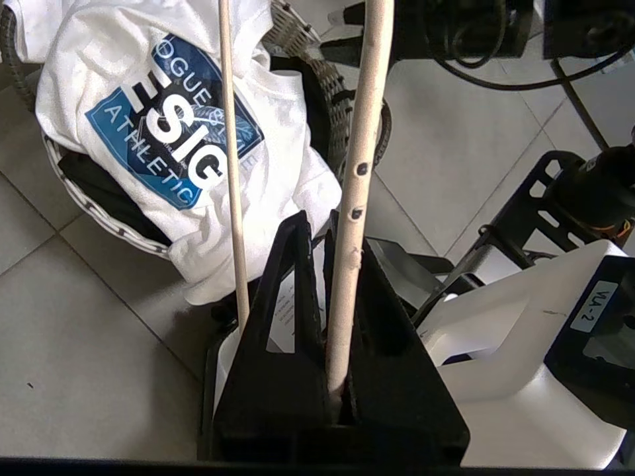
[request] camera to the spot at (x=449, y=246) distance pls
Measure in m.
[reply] Approximately 1.133 m
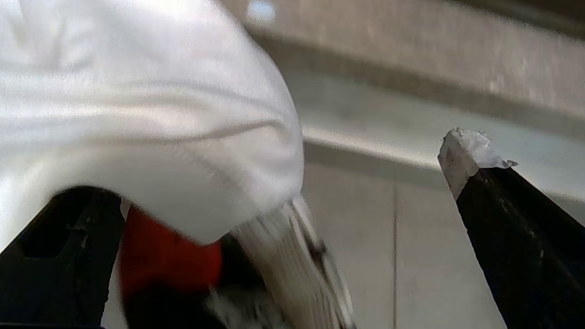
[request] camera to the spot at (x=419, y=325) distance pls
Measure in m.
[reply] Approximately 0.550 m
